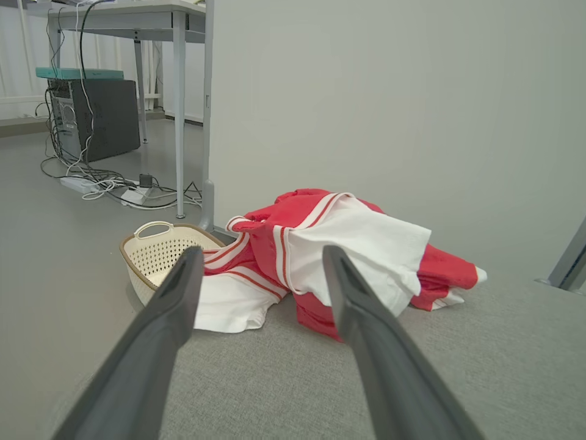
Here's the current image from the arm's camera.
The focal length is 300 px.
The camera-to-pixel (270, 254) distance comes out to 25.7 cm.
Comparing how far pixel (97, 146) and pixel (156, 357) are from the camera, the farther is pixel (97, 146).
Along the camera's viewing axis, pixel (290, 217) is 28.2 cm out.
